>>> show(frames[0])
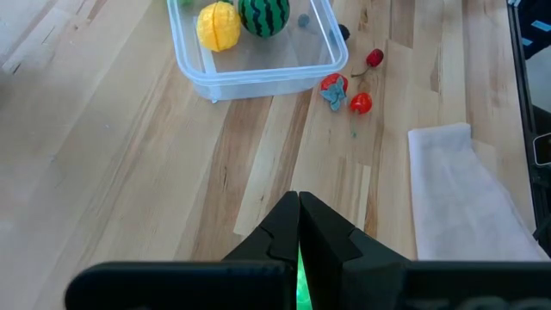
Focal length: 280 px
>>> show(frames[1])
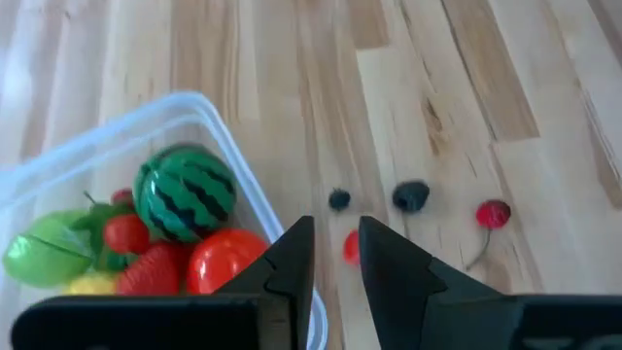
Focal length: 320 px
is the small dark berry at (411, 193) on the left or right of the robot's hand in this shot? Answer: right
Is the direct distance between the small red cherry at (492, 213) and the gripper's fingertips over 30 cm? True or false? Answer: False
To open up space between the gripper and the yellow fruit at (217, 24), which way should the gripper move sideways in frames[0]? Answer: right
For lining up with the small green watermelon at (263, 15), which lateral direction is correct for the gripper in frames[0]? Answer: left
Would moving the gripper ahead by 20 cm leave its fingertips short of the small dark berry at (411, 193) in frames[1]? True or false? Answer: False
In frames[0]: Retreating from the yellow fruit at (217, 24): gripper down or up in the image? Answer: down
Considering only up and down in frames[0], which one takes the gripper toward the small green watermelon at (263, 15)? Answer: up
